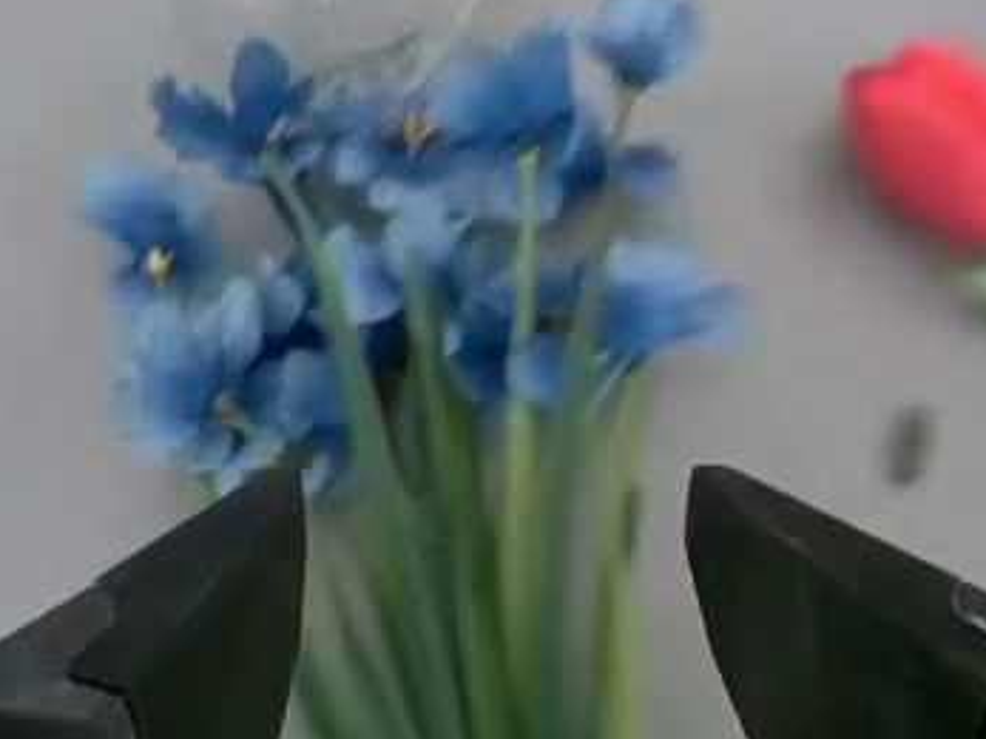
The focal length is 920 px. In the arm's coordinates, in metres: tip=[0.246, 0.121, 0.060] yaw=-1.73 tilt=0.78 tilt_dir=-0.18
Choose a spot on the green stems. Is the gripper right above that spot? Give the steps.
Green stems: pixel (473, 601)
Going straight down, the gripper lands at: (464, 600)
Gap right in the image: about 0.002 m
Gap up in the image: about 0.000 m
Image right, in the arm's axes = (cos(yaw), sin(yaw)) = (cos(-1.73), sin(-1.73)) = (-0.159, -0.987)
Image up, in the arm's axes = (-sin(yaw), cos(yaw)) = (0.987, -0.159)
Move = gap right * image right + gap up * image up = 0.002 * (-0.159, -0.987) + 0.000 * (0.987, -0.159) = (0.000, -0.002) m
Target = tip + move = (0.246, 0.121) + (0.000, -0.002) = (0.246, 0.119) m
Length of the move = sqrt(0.000^2 + (-0.002)^2) = 0.002 m
Lined up (within 0.02 m)? 0.002 < 0.02, so yes
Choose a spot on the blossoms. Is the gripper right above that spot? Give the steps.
Blossoms: pixel (404, 231)
Going straight down, the gripper lands at: (464, 600)
Gap right in the image: about -0.010 m
Gap up in the image: about 0.065 m
Image right, in the arm's axes = (cos(yaw), sin(yaw)) = (cos(-1.73), sin(-1.73)) = (-0.159, -0.987)
Image up, in the arm's axes = (-sin(yaw), cos(yaw)) = (0.987, -0.159)
Move = gap right * image right + gap up * image up = -0.010 * (-0.159, -0.987) + 0.065 * (0.987, -0.159) = (0.066, 0.000) m
Target = tip + move = (0.246, 0.121) + (0.066, 0.000) = (0.312, 0.121) m
Length of the move = sqrt(0.066^2 + 0.000^2) = 0.066 m
Lined up (within 0.02 m)? 0.066 >= 0.02, so no
